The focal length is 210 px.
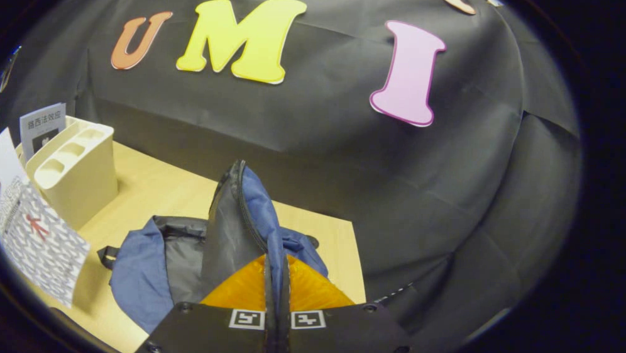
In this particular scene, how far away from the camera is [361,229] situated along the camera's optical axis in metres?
0.619

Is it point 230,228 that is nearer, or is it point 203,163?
point 230,228

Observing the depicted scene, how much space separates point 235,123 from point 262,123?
0.076m

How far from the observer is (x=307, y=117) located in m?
0.473

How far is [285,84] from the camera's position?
0.451 metres

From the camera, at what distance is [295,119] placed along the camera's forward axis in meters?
0.478

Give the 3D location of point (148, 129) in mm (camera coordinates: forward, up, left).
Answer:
(532, 198, 557)

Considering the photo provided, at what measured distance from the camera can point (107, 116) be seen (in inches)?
19.90

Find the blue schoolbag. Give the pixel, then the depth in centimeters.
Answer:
(140, 270), 21.0 centimeters

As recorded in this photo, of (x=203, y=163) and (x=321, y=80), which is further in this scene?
(x=203, y=163)

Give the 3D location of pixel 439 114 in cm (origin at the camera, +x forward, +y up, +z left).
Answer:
(41.8, 17.0, -31.7)

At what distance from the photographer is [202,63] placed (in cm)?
44.3

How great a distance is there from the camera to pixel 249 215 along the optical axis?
0.491 feet

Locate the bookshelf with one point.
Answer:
(70, 170)

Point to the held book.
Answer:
[39,239]

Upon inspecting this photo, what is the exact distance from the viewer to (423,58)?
14.16 inches

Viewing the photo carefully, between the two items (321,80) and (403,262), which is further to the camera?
(403,262)

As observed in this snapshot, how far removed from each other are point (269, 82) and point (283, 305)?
0.508 meters

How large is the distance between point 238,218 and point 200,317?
0.106 metres

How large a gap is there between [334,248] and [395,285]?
39.7 centimetres
